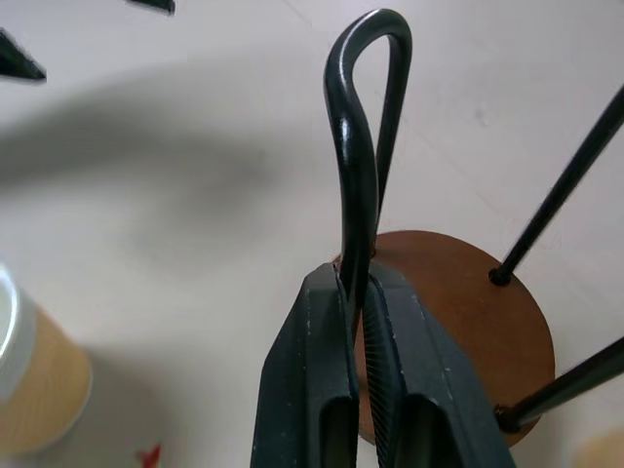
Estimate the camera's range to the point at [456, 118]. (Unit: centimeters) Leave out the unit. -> 33
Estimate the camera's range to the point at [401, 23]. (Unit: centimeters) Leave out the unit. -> 9
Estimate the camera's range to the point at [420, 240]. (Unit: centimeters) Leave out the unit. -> 18
